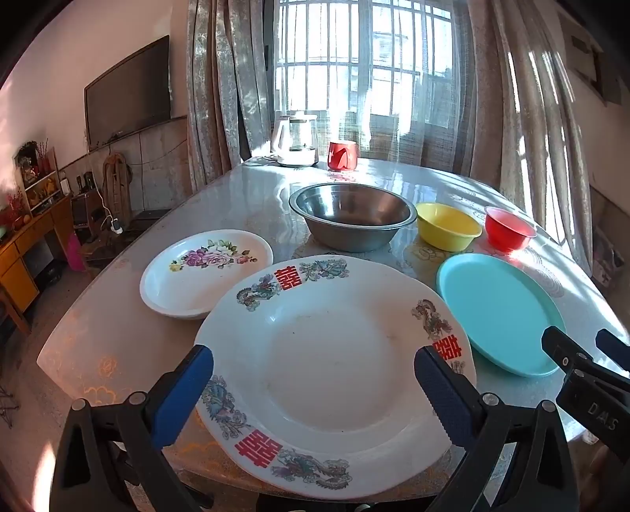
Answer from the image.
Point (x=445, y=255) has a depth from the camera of 31.6 cm.
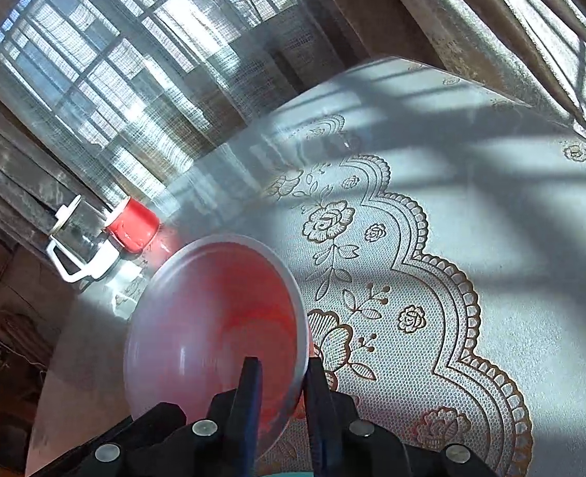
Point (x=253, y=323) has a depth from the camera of 18.4 cm.
